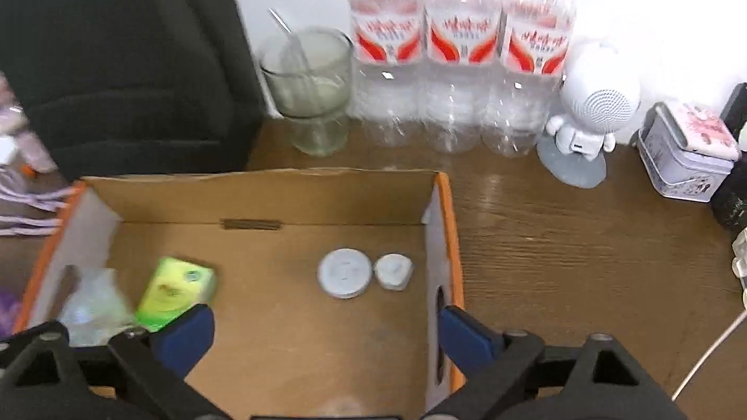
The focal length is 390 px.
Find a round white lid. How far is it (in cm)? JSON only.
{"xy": [345, 273], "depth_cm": 30.0}
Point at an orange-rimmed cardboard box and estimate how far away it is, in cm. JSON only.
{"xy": [446, 228], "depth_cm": 25.0}
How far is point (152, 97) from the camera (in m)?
0.309
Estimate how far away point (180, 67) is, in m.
0.278
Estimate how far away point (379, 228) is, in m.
0.331
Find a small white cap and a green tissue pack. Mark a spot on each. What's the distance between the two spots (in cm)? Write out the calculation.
Small white cap: pixel (393, 271), depth ≈ 29.8 cm
Green tissue pack: pixel (175, 287), depth ≈ 30.0 cm
Gap across the image ≈ 17.6 cm
Depth gap = 30.0 - 29.8 = 0.2 cm
Distance = √(gap across the image² + depth gap²) = √(17.6² + 0.2²) = 17.6 cm
